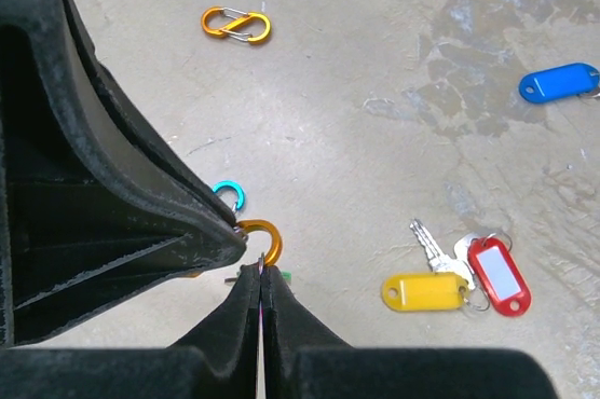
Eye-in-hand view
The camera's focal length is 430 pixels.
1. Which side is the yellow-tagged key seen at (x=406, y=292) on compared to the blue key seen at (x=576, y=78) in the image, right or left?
left
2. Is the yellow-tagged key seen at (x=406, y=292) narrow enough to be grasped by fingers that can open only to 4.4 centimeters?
yes
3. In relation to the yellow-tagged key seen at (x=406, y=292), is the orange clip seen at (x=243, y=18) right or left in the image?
left
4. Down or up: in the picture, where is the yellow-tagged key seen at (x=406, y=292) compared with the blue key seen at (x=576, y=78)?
down
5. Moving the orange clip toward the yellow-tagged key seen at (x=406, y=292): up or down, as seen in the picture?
down
